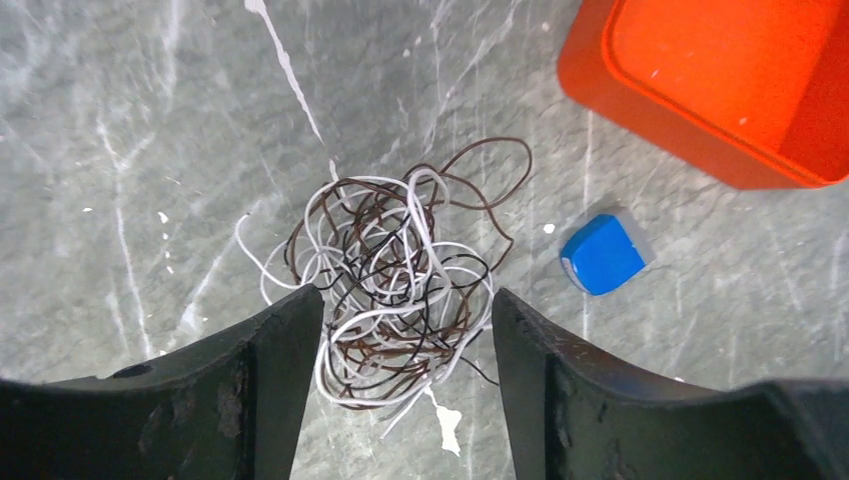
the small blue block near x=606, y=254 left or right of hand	right
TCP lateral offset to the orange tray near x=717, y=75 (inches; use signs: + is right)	8
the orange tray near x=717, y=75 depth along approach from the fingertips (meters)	0.20
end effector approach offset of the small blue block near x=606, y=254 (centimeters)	9
